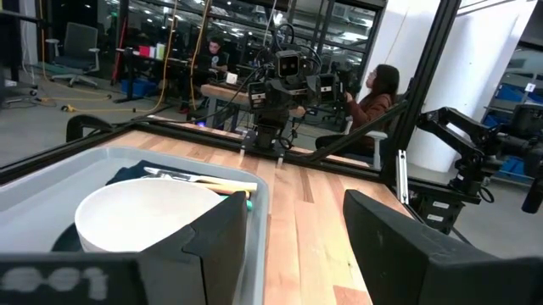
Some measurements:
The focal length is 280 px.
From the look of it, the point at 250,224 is 45cm from the camera.
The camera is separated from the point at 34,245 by 31cm.
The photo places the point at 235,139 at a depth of 83cm.
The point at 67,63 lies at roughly 465cm from the camera.
